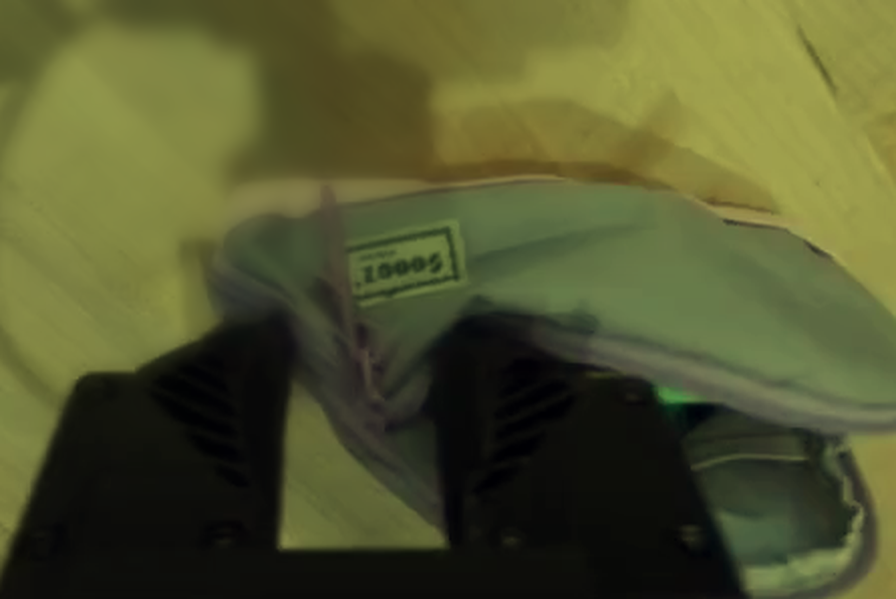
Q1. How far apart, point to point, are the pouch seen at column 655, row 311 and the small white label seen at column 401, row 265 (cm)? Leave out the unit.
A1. 7.0

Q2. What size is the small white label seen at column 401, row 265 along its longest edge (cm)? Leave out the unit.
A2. 3.3

